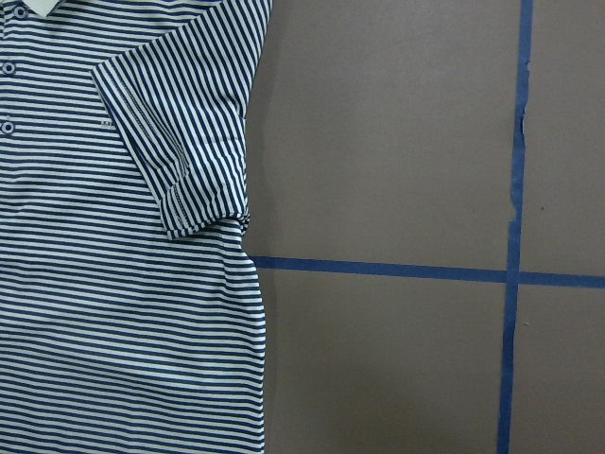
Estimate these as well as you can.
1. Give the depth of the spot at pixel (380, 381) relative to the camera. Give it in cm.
36 cm
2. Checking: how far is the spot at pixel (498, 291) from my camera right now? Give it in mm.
356 mm
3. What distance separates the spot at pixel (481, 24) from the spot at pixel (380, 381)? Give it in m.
0.31 m
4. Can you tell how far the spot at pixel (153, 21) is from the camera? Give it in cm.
37 cm
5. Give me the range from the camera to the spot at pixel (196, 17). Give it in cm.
36 cm
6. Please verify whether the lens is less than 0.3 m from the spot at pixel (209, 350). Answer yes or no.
no
